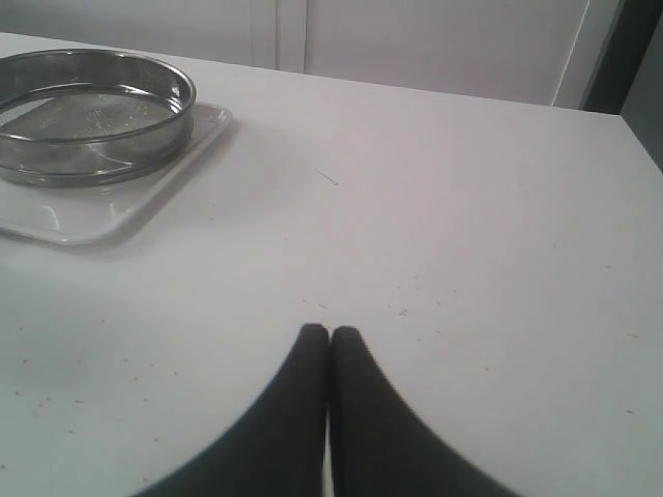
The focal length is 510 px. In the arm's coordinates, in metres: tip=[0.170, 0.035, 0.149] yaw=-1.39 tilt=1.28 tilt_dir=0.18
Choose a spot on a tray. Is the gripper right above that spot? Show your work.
Tray: pixel (83, 221)
Where the gripper would land: below the picture
Error right in the picture ≈ -0.189 m
Error up in the picture ≈ 0.251 m
Picture right, in the arm's axes = (cos(yaw), sin(yaw)) = (cos(-1.39), sin(-1.39)) = (0.180, -0.984)
Picture up, in the arm's axes = (-sin(yaw), cos(yaw)) = (0.984, 0.180)
Move = error right × picture right + error up × picture up = -0.189 × (0.180, -0.984) + 0.251 × (0.984, 0.180) = (0.213, 0.231) m
Goal = tip + move = (0.170, 0.035) + (0.213, 0.231) = (0.383, 0.266) m
Distance to move = √(0.213² + 0.231²) = 0.314 m
Lined up (within 0.02 m)? 0.314 ≥ 0.02, so no
